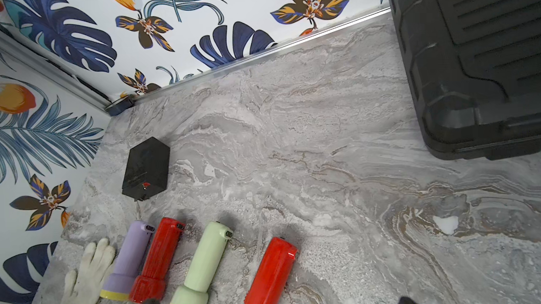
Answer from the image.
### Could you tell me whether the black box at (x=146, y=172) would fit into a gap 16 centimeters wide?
Yes.

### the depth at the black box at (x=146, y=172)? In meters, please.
0.447

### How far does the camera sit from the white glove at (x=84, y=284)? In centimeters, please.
47.4

